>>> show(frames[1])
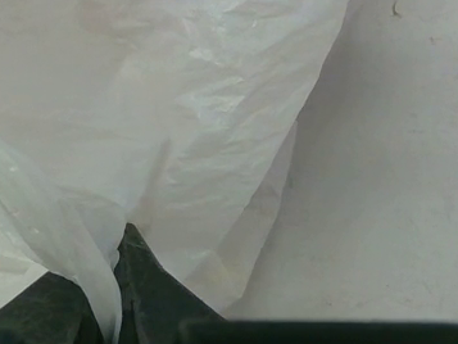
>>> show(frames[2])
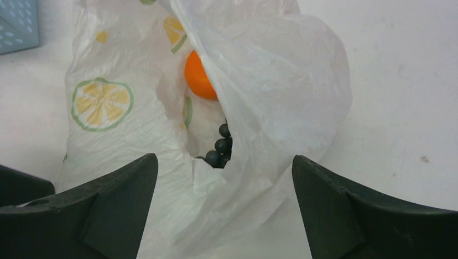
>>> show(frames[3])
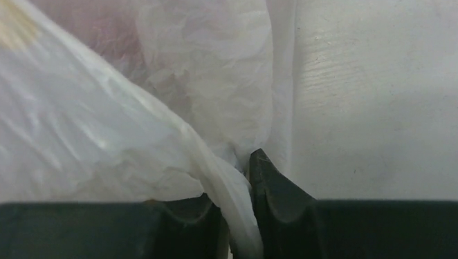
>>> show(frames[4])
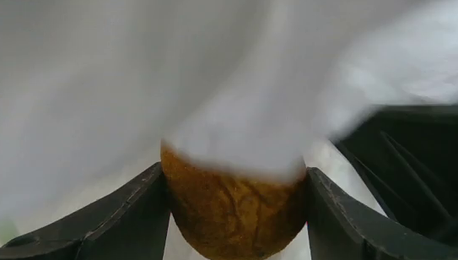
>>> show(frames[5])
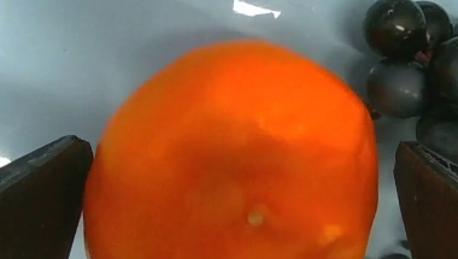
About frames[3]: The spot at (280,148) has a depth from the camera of 157 mm.
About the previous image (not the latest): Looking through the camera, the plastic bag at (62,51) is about 184 mm away.
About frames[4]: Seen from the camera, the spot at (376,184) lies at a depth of 165 mm.
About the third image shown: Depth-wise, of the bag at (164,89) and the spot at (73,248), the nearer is the spot at (73,248).
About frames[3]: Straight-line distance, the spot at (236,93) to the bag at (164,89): 42 mm.
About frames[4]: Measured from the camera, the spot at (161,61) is 199 mm away.
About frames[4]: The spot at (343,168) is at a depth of 236 mm.
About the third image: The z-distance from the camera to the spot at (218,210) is 83 mm.
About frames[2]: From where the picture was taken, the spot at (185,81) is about 338 mm away.
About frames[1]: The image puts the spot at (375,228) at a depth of 226 mm.
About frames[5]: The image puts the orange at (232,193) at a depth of 119 mm.
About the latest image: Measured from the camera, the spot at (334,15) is 170 mm away.
